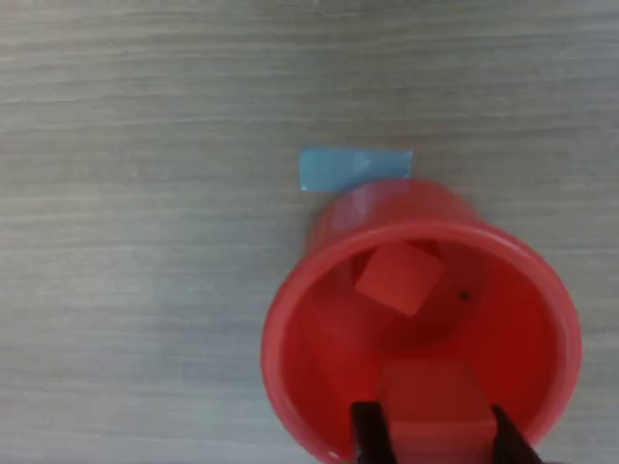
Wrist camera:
From where the picture was taken, the surface at 376,354 is about 25.4 cm away.
The surface at 456,245 has a depth from the camera of 23.6 cm.
From the camera's viewpoint, the farther of the surface at 370,89 and the surface at 581,423 is the surface at 581,423.
The surface at 214,289 is at a depth of 25.6 cm.
